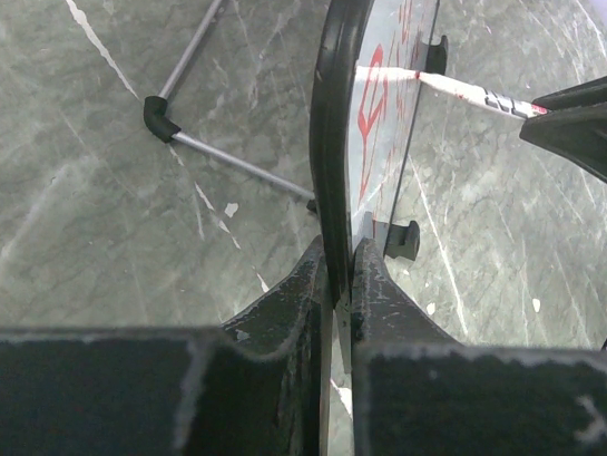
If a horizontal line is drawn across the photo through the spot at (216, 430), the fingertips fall above it.
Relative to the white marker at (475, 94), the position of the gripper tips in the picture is lower.
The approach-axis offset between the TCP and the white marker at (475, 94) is 12.1 cm.
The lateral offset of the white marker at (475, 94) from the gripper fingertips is 6.2 cm to the right.
